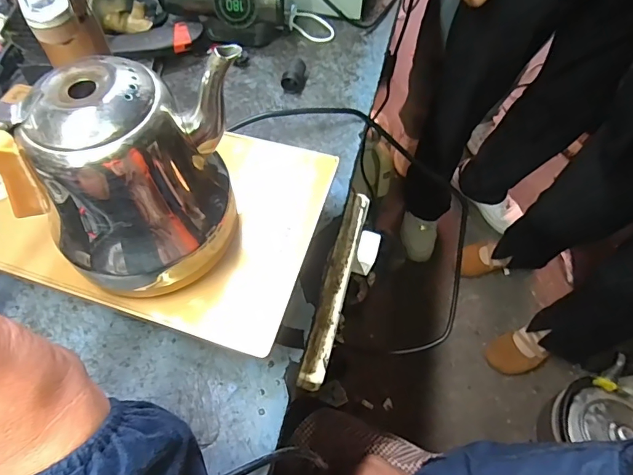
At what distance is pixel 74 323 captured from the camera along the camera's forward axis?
375mm

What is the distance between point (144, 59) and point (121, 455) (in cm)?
49.0

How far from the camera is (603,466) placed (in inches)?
14.12

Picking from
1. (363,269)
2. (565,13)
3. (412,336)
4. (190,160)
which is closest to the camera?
(190,160)

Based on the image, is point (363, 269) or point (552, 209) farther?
point (552, 209)

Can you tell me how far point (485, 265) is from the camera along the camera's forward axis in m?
1.32

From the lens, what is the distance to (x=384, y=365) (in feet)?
3.85

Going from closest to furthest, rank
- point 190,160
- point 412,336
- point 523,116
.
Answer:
point 190,160 < point 523,116 < point 412,336

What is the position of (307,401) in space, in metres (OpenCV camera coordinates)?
(-0.016, 0.271, 0.718)

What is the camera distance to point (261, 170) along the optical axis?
1.360 ft

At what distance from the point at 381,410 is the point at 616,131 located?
806mm

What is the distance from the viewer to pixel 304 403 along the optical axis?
713mm

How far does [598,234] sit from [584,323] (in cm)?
51.2

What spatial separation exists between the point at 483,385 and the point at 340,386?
0.37 metres

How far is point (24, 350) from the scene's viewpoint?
7.16 inches

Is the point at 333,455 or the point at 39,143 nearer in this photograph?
the point at 39,143

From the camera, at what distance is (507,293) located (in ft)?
4.35

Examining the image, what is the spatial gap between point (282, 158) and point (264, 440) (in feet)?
0.81

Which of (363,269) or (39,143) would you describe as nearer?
(39,143)

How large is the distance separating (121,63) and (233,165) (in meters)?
0.17

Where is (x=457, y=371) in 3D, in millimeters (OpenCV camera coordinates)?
(370, 356, 1177)

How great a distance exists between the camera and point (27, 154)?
0.790 feet

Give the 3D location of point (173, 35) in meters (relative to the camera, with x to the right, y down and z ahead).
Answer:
(-0.183, -0.259, 0.543)
